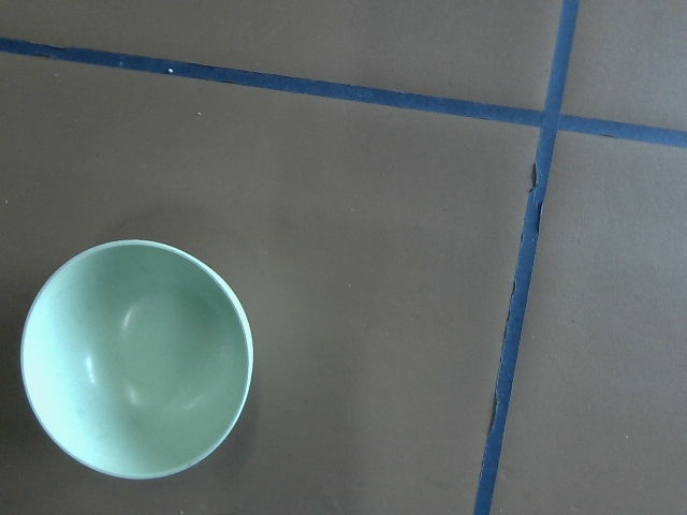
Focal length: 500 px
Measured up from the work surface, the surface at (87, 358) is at 1.0 inches.
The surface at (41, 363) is 1.9 inches above the work surface.
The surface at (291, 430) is 0.0 inches above the work surface.
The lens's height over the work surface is 12.9 inches.
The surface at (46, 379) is 1.9 inches above the work surface.
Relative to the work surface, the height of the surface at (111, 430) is 1.4 inches.
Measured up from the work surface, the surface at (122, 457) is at 1.9 inches.
